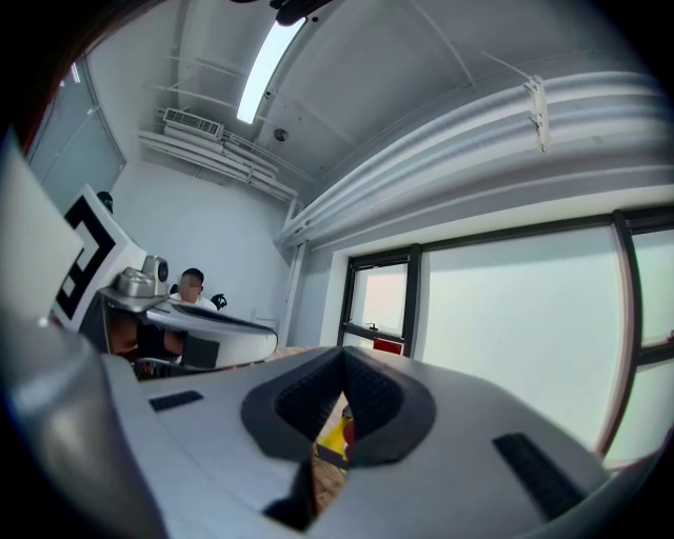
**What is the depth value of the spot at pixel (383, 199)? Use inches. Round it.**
I'd estimate 45in.

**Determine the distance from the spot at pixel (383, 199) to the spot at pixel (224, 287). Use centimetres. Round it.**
It comes to 241cm.

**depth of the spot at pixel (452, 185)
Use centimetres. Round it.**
Roughly 90cm.

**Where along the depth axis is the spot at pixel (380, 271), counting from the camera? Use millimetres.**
Around 1753mm.

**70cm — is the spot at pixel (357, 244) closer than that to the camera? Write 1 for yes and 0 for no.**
0

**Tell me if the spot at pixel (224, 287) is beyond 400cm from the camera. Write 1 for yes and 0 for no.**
0

